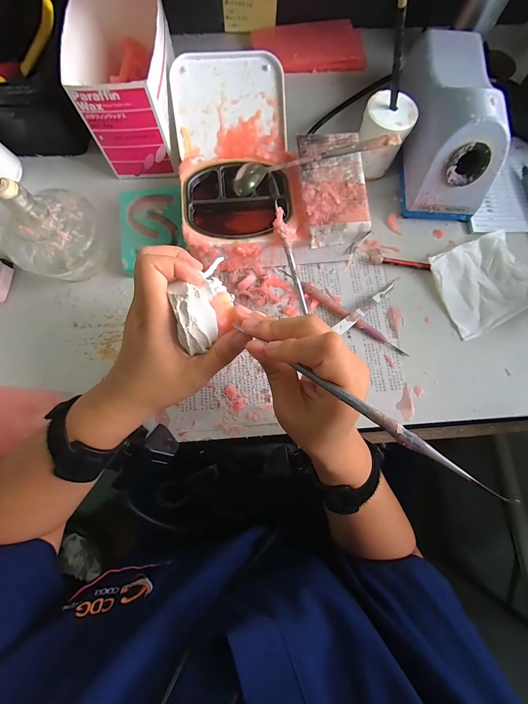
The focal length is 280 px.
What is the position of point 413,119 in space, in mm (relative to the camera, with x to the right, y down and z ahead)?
(165, -256, 312)

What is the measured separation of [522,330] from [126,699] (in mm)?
473

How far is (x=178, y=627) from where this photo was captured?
207 mm

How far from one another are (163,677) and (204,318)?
0.771ft

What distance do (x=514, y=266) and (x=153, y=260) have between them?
0.400 m

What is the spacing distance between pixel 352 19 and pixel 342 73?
0.326 ft

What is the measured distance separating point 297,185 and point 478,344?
27.0 cm

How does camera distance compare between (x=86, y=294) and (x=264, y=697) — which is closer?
(x=264, y=697)

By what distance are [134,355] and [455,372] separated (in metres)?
0.331

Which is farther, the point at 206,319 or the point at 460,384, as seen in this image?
the point at 460,384

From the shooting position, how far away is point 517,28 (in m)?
0.453

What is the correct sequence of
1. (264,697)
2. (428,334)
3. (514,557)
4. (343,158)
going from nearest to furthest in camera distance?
1. (264,697)
2. (343,158)
3. (428,334)
4. (514,557)

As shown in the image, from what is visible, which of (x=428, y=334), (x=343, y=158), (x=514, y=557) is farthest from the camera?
(x=514, y=557)

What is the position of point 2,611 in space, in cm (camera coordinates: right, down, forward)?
(-19.7, 19.6, 21.3)

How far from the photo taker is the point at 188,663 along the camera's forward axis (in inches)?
7.69

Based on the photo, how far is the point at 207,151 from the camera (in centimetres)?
33.7

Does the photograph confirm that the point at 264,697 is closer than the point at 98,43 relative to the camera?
Yes

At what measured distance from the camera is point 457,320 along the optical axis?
1.078 ft

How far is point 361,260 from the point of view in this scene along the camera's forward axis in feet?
1.132

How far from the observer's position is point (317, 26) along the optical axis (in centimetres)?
43.5

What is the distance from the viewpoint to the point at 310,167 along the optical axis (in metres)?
0.295

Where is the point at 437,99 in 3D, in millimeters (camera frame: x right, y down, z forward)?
(193, -279, 314)

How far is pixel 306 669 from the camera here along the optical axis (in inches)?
7.24
